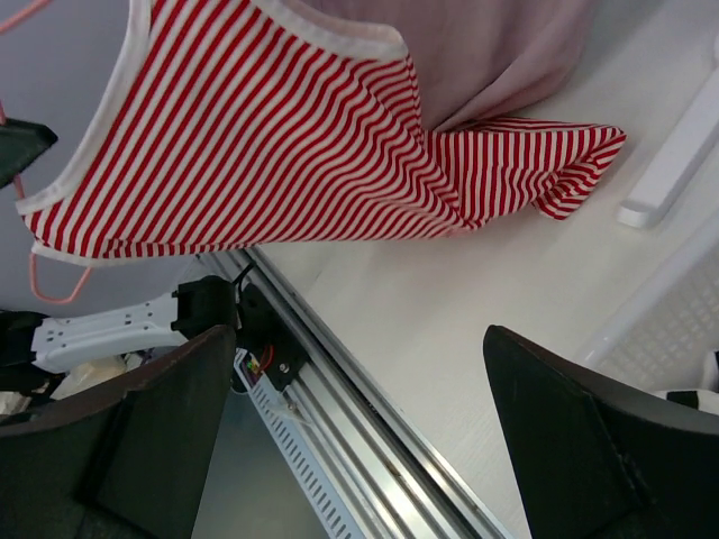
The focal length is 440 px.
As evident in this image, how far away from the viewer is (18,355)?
1.759 ft

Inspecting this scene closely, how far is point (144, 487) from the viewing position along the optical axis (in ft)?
0.285

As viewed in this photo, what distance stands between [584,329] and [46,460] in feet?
1.401

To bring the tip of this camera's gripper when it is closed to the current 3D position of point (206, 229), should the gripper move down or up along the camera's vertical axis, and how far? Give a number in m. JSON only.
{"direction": "up", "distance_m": 0.057}

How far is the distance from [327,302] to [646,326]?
40.5 cm

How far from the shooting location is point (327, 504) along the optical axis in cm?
52.0

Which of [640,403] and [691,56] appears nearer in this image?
[640,403]

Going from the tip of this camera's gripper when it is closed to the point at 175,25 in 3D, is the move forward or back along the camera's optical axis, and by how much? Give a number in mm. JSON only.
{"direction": "forward", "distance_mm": 123}

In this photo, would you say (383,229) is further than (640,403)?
Yes

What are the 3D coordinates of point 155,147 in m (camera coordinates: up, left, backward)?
(0.091, 0.149, -0.313)

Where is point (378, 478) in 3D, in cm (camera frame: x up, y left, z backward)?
(-22.9, -1.6, -49.1)

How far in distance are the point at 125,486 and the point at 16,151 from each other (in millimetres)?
329

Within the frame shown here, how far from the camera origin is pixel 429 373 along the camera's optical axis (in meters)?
0.491

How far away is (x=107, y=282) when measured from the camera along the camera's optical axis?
816 millimetres

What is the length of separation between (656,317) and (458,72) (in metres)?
0.324

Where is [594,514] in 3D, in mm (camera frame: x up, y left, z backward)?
(-44, -42, -80)

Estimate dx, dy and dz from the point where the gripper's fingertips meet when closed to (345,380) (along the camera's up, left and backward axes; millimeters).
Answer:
(-116, 22, -415)

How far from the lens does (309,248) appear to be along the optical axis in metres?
0.684

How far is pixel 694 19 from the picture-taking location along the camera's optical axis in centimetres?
43.0

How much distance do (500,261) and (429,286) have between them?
8.9cm

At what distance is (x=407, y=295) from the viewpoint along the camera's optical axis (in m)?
0.542

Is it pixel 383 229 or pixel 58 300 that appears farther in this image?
pixel 58 300

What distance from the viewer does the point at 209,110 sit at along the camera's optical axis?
0.305 m

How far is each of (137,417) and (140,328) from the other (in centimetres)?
53.2

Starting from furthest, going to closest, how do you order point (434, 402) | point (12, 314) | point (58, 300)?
point (58, 300)
point (12, 314)
point (434, 402)

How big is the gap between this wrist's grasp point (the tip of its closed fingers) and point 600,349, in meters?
0.228

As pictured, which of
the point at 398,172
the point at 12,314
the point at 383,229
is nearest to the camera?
the point at 398,172
